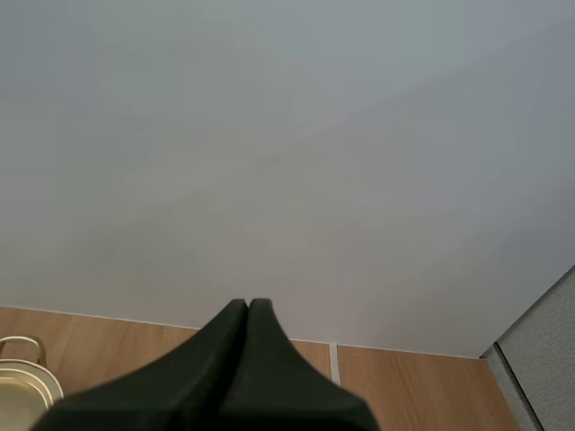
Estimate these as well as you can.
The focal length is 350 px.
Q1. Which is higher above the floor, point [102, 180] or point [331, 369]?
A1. Point [102, 180]

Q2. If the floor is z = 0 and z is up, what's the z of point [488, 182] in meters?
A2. 0.340 m

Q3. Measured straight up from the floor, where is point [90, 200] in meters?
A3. 0.237 m

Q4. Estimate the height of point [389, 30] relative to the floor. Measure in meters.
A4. 0.461 m

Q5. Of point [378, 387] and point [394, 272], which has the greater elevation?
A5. Point [394, 272]

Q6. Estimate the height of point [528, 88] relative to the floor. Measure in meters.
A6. 0.438 m

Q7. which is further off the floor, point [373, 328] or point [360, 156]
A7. Point [360, 156]

